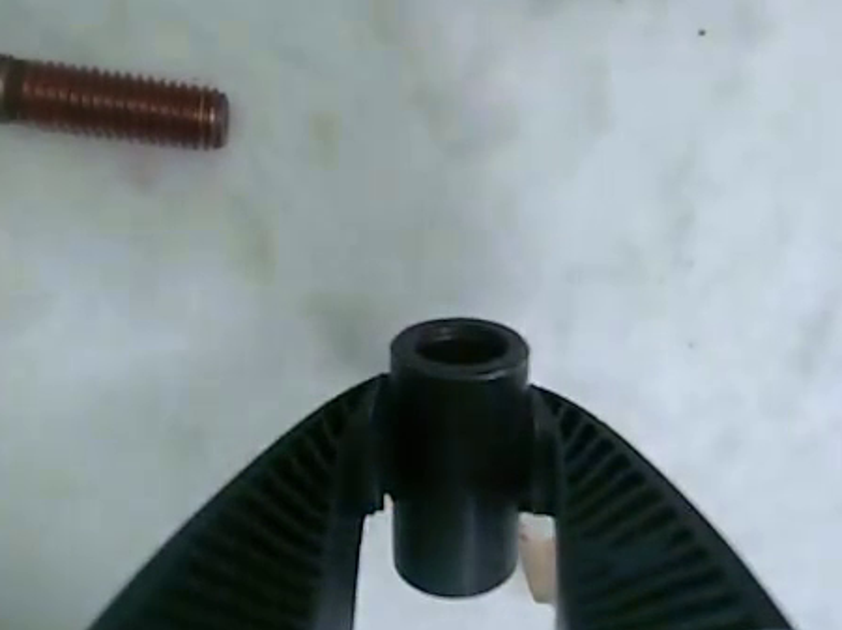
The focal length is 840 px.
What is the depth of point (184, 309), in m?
0.148
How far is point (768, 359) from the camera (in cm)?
16.0
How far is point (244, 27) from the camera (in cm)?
13.7
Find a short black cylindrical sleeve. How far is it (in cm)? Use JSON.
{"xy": [457, 470], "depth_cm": 12.1}
